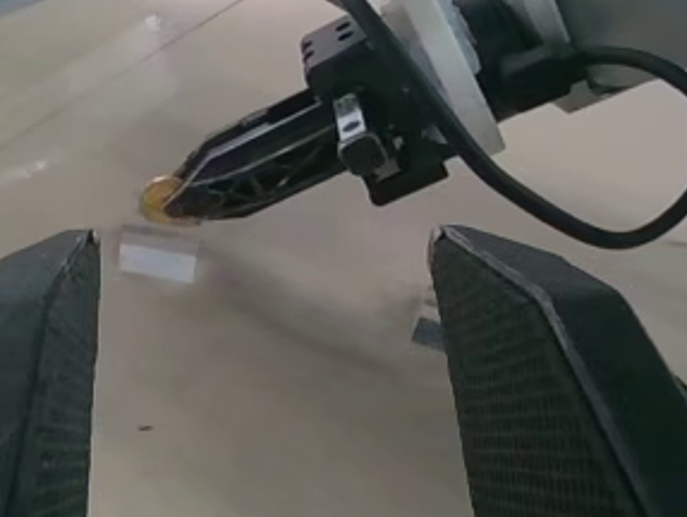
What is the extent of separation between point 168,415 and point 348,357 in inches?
2.76

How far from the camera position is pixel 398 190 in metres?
0.33

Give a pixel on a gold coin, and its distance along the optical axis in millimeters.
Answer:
[159, 202], 352 millimeters

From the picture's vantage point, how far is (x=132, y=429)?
28.5cm

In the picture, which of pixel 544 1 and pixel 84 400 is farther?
pixel 544 1

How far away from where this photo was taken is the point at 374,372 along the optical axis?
33.1 cm

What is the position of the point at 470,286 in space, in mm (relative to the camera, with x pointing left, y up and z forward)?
(-12, -3, 96)

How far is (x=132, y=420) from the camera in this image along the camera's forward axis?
0.946 feet

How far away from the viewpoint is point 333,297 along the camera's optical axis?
1.179ft

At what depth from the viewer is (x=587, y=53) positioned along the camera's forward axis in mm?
303

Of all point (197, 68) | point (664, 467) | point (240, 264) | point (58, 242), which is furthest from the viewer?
point (197, 68)

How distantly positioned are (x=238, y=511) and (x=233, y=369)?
0.06m

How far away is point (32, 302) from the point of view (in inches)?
2.93

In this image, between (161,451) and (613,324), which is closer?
(613,324)

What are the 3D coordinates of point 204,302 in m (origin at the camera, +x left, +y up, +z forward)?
(0.051, -0.016, 0.341)

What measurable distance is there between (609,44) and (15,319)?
26.4 cm

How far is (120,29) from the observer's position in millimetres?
512

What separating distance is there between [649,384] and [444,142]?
24.4 cm
